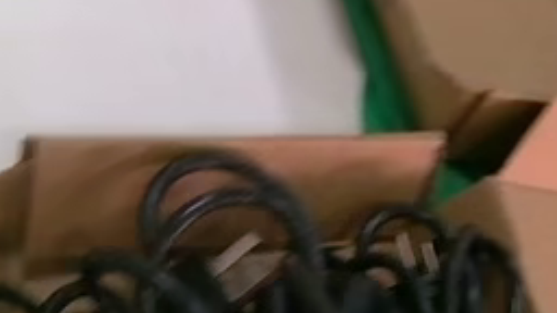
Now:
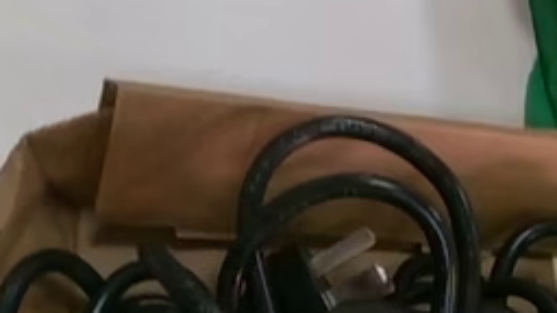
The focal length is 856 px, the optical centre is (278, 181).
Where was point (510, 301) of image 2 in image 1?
[371, 272]
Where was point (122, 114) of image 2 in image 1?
[42, 164]
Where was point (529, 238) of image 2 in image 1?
[379, 221]
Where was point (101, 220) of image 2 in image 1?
[30, 255]
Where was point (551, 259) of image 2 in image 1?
[398, 237]
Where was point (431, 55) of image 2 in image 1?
[279, 88]
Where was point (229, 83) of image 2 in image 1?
[115, 131]
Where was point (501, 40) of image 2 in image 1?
[333, 69]
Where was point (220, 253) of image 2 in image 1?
[132, 270]
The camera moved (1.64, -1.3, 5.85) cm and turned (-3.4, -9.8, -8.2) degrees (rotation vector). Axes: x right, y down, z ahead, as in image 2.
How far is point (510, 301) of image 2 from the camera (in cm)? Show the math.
In image 1: (371, 272)
Lens distortion: small
Without the rotation = (371, 272) rotated by (3.4, 9.8, 8.2) degrees = (511, 246)
Disparity in y = 246 - 301 = -55 px
Pixels from centre = 246 - 181 = 65 px
Depth = (focal length * move down - pixels from centre * move ahead) / disparity = (856 * (-1.3) - 65 * 5.85) / (-55) = (-1112.8 - 380.25) / (-55) = -1493.05 / (-55) = 27.1 cm
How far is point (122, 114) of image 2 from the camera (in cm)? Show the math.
In image 1: (42, 164)
Lens distortion: small
Without the rotation = (42, 164) rotated by (3.4, 9.8, 8.2) degrees = (201, 92)
Disparity in x = 201 - 122 = 79 px
Pixels from centre = 201 - 278 = -77 px
Depth = (focal length * move right - pixels from centre * move ahead) / disparity = (856 * 1.64 - (-77) * 5.85) / 79 = (1403.84 - (-450.45)) / 79 = 1854.29 / 79 = 23.5 cm
